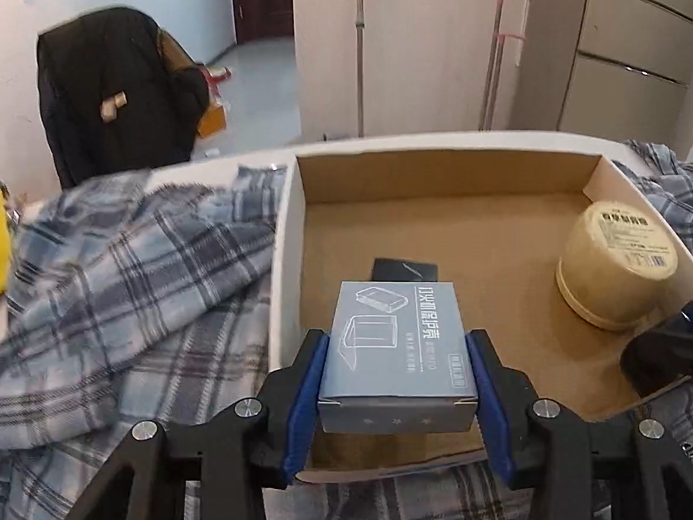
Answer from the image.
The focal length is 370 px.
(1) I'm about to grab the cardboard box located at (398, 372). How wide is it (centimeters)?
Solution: approx. 4.4 centimetres
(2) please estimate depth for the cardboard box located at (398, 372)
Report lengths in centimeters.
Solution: approx. 10.2 centimetres
